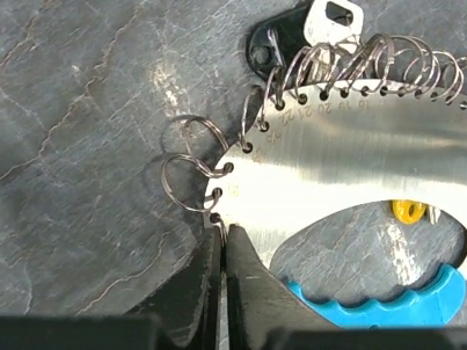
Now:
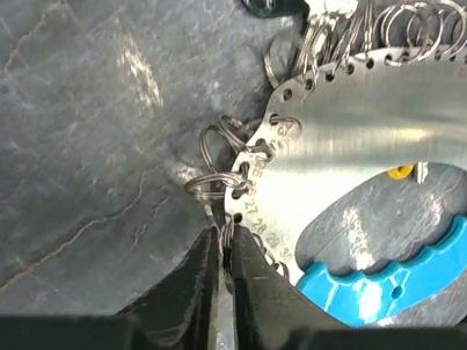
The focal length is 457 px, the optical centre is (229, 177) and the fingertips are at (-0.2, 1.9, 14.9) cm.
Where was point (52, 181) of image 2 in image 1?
[81, 247]
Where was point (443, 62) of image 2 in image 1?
[438, 104]
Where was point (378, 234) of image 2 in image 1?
[358, 269]
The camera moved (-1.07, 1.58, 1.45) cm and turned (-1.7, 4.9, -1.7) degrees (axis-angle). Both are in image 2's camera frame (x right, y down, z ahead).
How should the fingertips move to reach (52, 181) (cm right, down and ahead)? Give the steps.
Match in image 1: (81, 247)
Lens distortion: small
Without the rotation = (81, 247) rotated by (1.7, -4.9, 1.7) degrees = (35, 230)
Shift in y = 230 − 181 = 49 px
Pixels from centre = 230 − 177 = 53 px
Depth = (focal length × move down − pixels from centre × move ahead) ÷ shift = (457 × 1.58 − 53 × 1.45) ÷ 49 = (722.06 − 76.85) ÷ 49 = 645.21 ÷ 49 = 13.2 cm
Right of the camera = (x − centre x) × depth ÷ focal length = (52 − 229) × 13.2 ÷ 457 = -5.1 cm
Down from the camera = (y − centre y) × depth ÷ focal length = (181 − 177) × 13.2 ÷ 457 = 0.1 cm
Offset = (right, down, depth) − fingertips = (-5.1, 0.1, 13.2) − (-0.2, 1.9, 14.9) = (-4.9, -1.8, -1.7) cm
Between the fingers? no
